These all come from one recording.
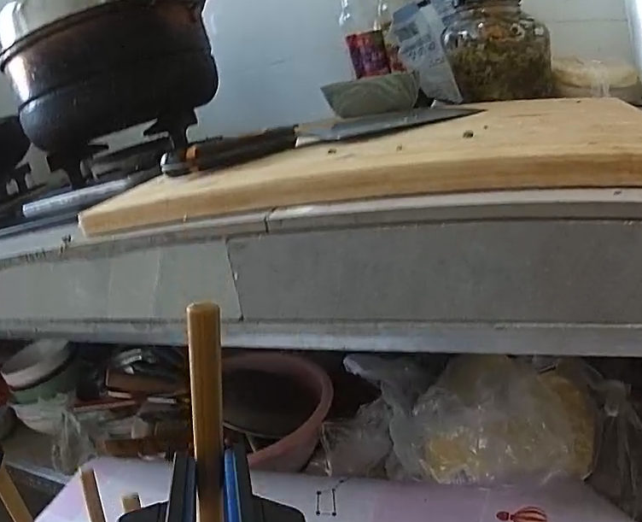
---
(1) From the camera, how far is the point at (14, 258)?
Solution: 406 mm
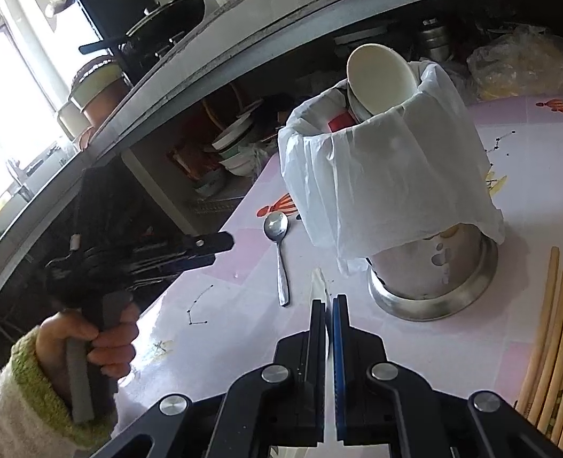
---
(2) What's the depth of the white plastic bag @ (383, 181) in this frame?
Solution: 160 mm
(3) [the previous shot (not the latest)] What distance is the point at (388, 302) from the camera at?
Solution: 298 mm
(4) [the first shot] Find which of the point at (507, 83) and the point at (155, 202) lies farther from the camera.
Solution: the point at (507, 83)
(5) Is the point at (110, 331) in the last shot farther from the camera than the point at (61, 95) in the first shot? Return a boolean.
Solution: false
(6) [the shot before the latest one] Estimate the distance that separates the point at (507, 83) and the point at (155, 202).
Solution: 401 mm
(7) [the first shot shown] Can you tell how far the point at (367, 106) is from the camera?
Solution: 579 mm
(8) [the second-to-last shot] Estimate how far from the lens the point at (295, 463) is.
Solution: 584 mm
